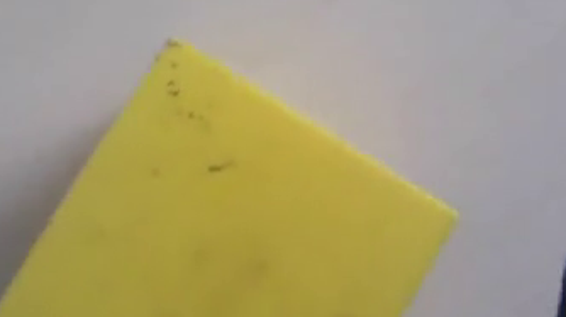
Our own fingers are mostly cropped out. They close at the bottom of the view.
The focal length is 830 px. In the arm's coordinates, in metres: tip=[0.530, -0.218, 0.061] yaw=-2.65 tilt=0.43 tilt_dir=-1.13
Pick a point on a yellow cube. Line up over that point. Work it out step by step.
Yellow cube: pixel (222, 275)
Spot straight below the gripper: (235, 287)
Gap right in the picture ≈ -0.002 m
Gap up in the picture ≈ 0.002 m
Picture right, in the arm's axes = (cos(yaw), sin(yaw)) = (cos(-2.65), sin(-2.65)) = (-0.882, -0.472)
Picture up, in the arm's axes = (-sin(yaw), cos(yaw)) = (0.472, -0.882)
Move = gap right × picture right + gap up × picture up = -0.002 × (-0.882, -0.472) + 0.002 × (0.472, -0.882) = (0.003, -0.001) m
Goal = tip + move = (0.530, -0.218) + (0.003, -0.001) = (0.533, -0.219) m
Length of the move = √(0.003² + (-0.001)²) = 0.003 m
Lined up already (within 0.02 m)? 0.003 < 0.02, so yes
